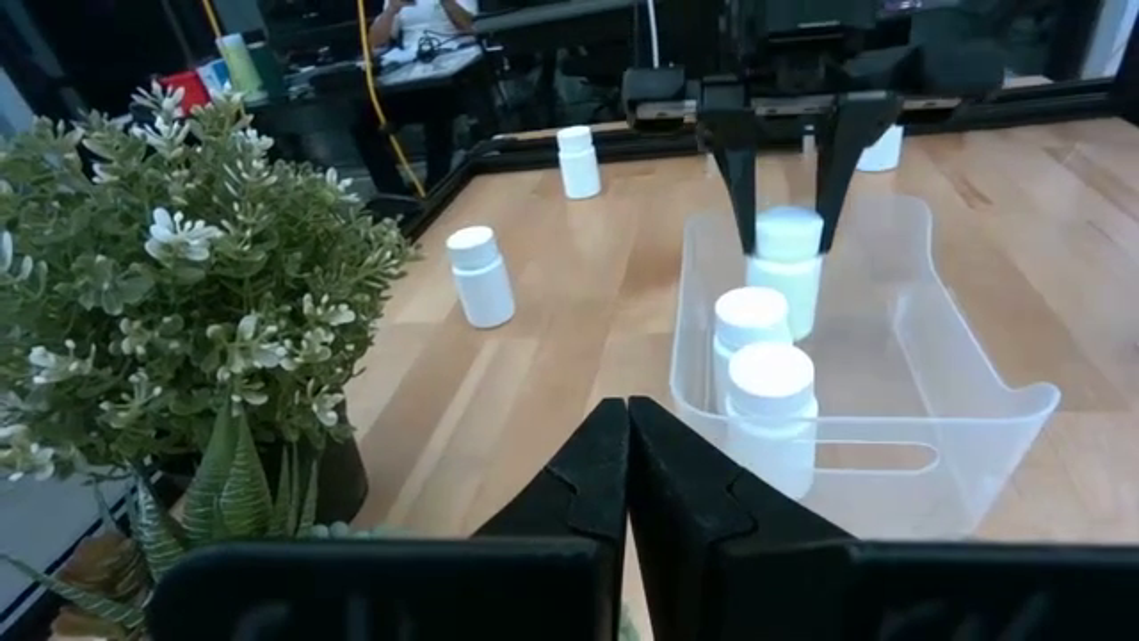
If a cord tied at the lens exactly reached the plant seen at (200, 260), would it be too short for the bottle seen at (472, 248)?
Yes
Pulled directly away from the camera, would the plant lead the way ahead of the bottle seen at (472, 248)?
No
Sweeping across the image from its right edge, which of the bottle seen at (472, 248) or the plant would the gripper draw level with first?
The bottle
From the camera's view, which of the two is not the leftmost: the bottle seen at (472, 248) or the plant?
The bottle
